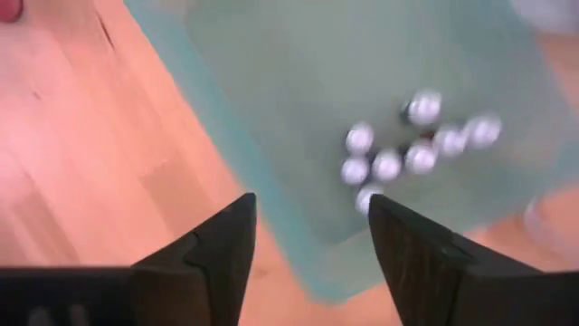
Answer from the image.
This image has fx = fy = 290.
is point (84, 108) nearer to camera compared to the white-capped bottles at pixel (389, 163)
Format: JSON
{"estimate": false}
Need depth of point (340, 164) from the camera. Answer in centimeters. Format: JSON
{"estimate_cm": 23.3}
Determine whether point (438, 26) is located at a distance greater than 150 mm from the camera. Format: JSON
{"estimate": true}
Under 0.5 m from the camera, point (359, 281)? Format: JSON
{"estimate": true}
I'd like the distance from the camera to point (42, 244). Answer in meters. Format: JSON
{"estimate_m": 0.270}
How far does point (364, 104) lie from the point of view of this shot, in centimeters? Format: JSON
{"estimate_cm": 22.6}
